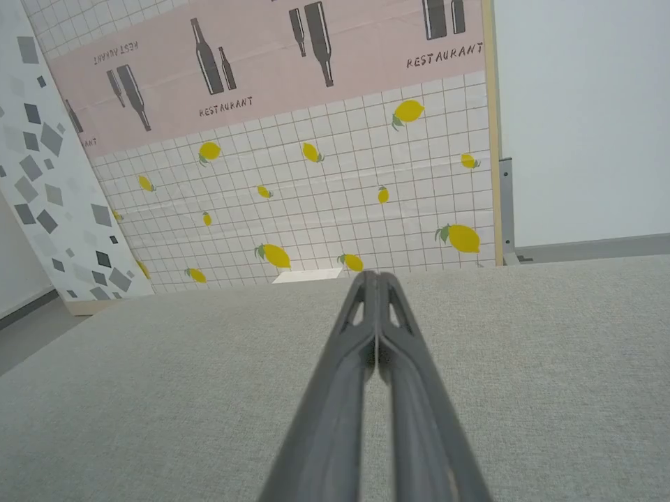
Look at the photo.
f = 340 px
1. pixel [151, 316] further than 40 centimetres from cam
yes
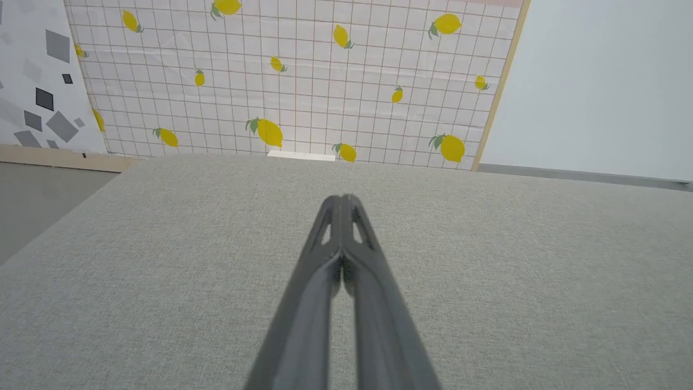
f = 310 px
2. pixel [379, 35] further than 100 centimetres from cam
no
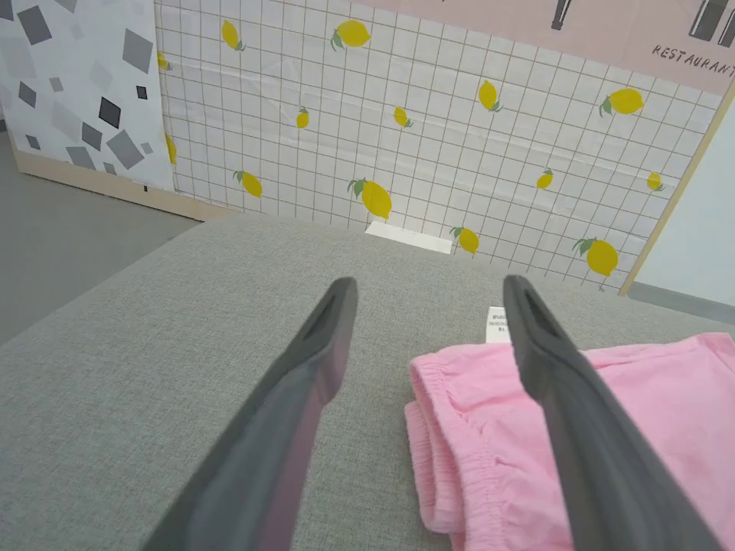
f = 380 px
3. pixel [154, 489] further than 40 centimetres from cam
no
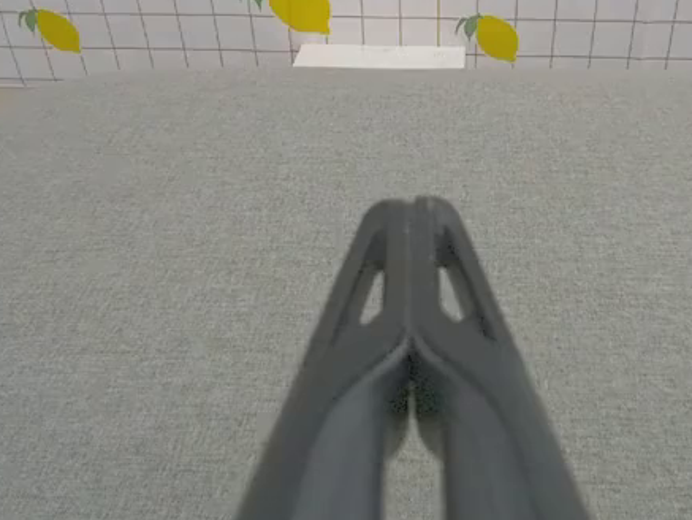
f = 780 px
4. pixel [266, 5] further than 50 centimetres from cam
yes
